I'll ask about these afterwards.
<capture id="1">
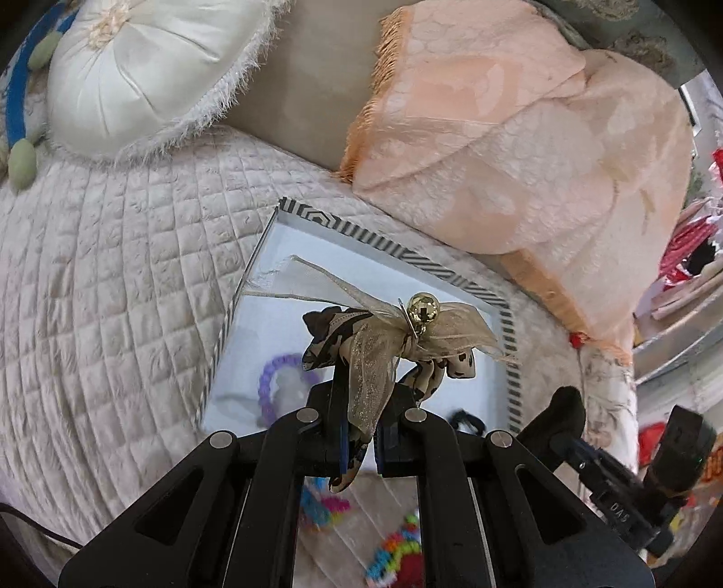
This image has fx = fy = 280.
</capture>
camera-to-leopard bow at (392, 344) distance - 101 mm
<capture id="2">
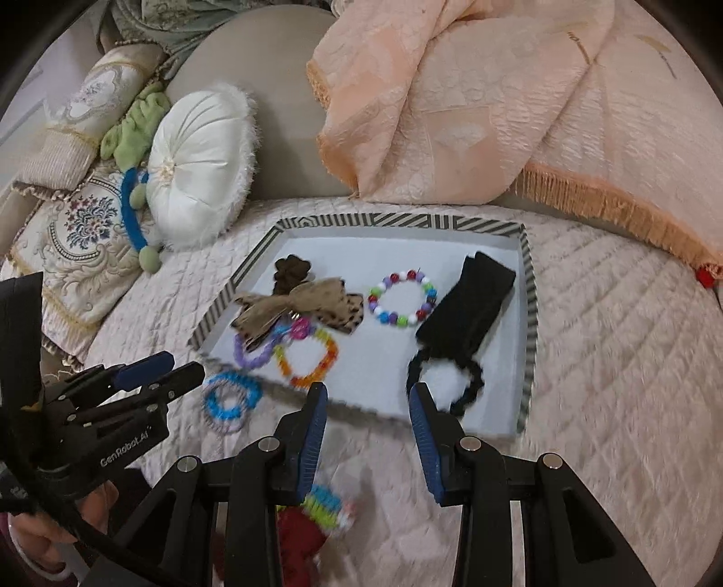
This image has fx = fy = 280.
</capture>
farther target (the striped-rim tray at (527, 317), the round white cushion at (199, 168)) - The round white cushion
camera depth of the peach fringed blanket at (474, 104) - 247 mm
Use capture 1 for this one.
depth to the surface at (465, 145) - 313 mm
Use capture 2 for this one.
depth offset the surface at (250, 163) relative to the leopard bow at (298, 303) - 147 mm
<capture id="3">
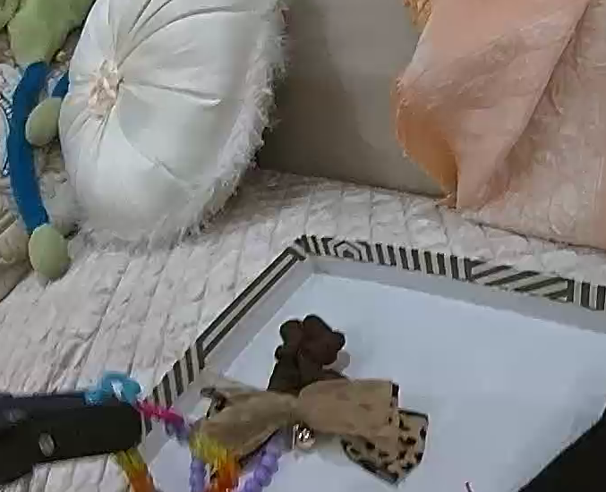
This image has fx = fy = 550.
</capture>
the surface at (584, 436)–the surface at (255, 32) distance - 473 mm
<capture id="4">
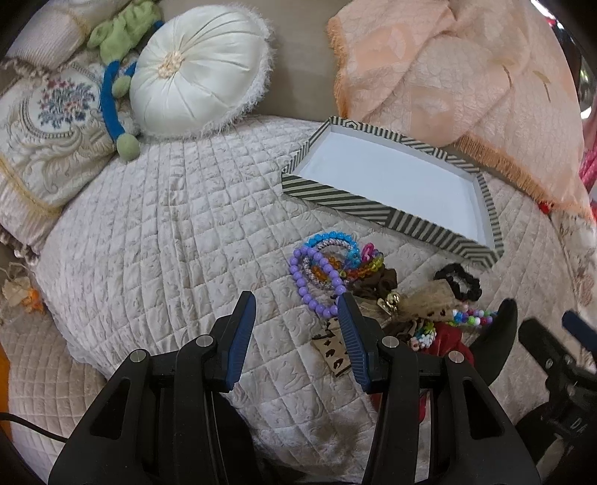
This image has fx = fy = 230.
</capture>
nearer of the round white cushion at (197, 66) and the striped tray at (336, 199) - The striped tray
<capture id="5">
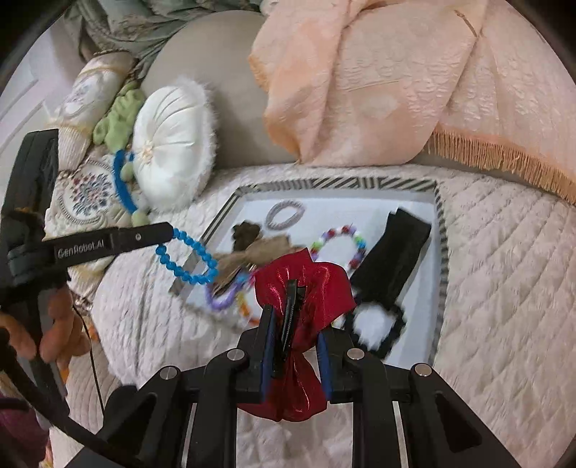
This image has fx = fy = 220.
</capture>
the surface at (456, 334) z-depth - 153 mm
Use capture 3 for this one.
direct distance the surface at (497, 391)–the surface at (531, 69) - 232 mm
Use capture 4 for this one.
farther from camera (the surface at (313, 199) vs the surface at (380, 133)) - The surface at (380, 133)
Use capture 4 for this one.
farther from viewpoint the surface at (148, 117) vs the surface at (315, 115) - The surface at (315, 115)
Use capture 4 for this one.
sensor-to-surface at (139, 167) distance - 383 mm
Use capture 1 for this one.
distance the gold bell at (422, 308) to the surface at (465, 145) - 313 mm
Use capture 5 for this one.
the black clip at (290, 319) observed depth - 105 mm
